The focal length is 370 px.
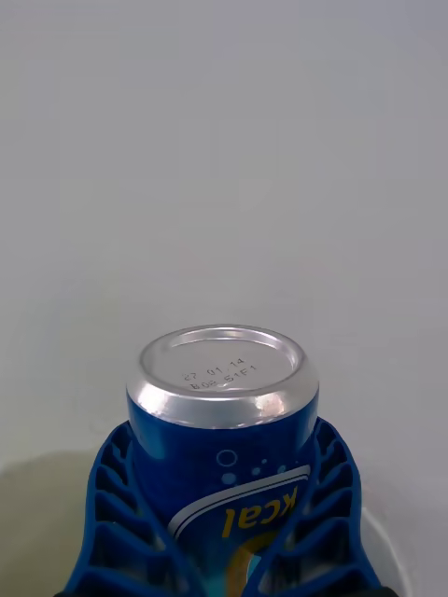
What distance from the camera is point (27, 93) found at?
0.344 metres

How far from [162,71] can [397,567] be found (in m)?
0.461

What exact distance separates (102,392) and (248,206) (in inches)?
9.70

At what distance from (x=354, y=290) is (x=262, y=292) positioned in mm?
78

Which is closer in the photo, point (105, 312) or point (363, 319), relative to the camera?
point (363, 319)

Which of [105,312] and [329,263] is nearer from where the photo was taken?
[329,263]

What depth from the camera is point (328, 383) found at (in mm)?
342

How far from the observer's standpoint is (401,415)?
0.341 meters

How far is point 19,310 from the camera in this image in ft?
1.282

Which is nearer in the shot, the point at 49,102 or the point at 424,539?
the point at 49,102

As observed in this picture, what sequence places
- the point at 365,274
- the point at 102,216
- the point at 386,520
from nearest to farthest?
1. the point at 365,274
2. the point at 102,216
3. the point at 386,520

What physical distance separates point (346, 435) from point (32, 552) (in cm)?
38.6

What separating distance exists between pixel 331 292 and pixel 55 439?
358 mm

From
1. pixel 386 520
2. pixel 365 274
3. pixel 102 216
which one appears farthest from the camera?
pixel 386 520

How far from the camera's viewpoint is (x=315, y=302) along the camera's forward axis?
12.62 inches

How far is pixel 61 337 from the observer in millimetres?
381

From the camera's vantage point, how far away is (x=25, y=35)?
0.334 m

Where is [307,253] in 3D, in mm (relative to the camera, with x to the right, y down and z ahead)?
(74, -41, 313)

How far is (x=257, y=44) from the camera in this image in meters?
0.304

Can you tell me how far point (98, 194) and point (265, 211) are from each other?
16.0 cm

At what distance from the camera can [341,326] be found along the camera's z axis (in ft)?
1.057

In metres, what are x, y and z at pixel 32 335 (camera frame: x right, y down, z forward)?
(-0.203, 0.037, 0.394)

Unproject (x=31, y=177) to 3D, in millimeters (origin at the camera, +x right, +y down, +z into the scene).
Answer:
(-186, -122, 359)
